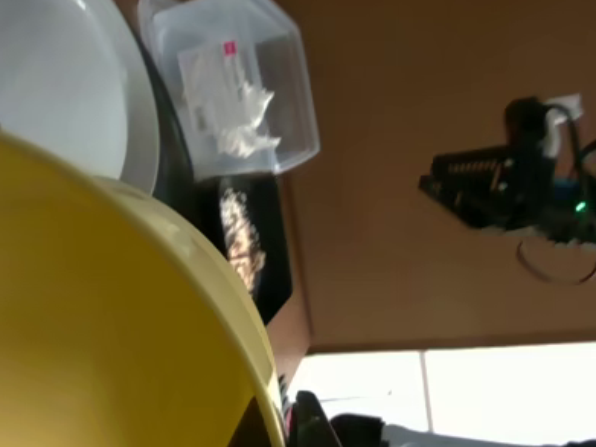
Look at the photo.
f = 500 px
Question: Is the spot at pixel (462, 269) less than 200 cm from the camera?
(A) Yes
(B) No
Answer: (A)

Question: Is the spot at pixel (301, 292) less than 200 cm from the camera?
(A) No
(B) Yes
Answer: (B)

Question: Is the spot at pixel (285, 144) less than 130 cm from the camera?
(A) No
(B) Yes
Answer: (B)

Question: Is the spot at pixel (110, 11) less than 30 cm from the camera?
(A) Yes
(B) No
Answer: (B)

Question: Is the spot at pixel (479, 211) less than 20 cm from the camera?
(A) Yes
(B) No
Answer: (B)

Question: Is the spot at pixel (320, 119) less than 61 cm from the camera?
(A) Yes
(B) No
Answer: (B)

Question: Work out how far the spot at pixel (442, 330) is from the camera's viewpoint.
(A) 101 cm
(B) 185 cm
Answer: (A)

